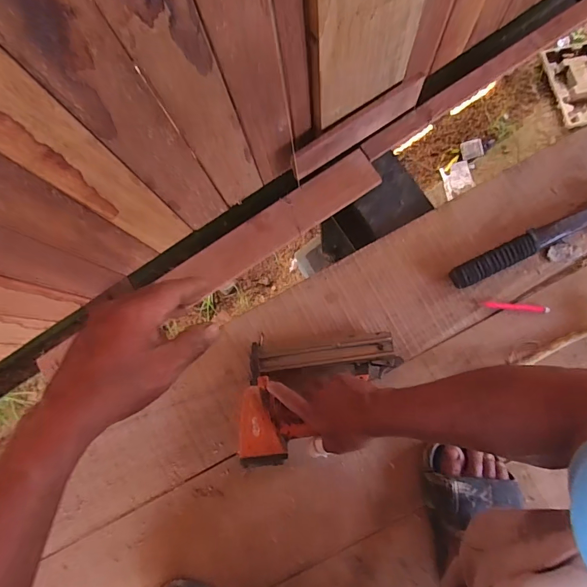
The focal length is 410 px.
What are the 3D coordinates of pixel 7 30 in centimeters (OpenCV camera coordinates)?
(-18.3, -16.8, 27.1)

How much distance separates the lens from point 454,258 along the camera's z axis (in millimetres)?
623

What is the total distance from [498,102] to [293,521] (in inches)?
63.10

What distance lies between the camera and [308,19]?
416 mm

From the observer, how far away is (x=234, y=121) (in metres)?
0.489

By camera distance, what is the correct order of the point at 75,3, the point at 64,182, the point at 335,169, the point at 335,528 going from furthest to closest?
the point at 335,169
the point at 335,528
the point at 64,182
the point at 75,3

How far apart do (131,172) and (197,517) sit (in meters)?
0.487

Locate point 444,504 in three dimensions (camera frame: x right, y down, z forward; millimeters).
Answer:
(201, 283, 526)

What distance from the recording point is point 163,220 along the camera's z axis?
1.923 feet

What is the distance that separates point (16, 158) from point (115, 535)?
21.36 inches

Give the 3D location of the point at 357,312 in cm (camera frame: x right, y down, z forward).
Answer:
(9.7, 3.0, 61.6)

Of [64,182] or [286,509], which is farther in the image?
[286,509]

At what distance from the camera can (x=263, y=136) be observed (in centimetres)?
54.6

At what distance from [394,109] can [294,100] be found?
172 mm

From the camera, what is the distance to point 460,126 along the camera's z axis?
5.066 feet

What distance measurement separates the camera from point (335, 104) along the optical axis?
1.795 feet

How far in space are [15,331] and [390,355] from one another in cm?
55.6

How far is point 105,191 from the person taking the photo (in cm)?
45.8

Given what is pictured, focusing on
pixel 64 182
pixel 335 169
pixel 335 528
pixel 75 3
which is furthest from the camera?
pixel 335 169

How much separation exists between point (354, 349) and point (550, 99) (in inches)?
58.76

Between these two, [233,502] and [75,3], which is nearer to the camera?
[75,3]

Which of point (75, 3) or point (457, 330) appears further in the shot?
point (457, 330)

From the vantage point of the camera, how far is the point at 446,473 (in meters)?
0.541
